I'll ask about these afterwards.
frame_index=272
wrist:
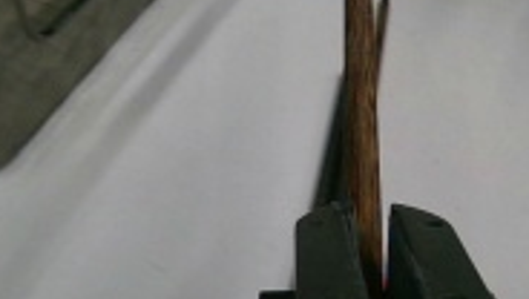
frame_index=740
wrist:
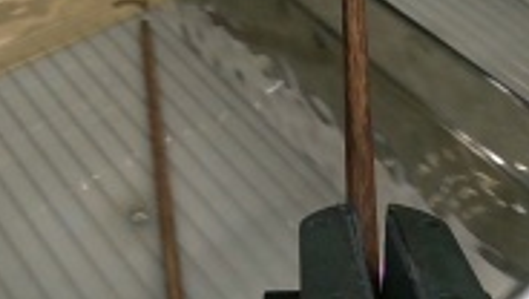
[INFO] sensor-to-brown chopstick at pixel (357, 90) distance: 0.12 m.
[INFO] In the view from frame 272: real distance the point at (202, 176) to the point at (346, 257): 0.14 m.
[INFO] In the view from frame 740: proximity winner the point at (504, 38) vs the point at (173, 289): The point at (173, 289).
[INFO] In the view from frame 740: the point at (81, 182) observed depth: 0.27 m.
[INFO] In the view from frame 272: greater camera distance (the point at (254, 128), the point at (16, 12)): The point at (254, 128).
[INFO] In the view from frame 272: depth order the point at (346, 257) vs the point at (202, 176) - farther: The point at (202, 176).
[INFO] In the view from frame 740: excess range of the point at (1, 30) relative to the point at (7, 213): 0.05 m.
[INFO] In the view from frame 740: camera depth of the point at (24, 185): 0.27 m.
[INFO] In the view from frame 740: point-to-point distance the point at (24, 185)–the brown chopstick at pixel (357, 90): 0.19 m.
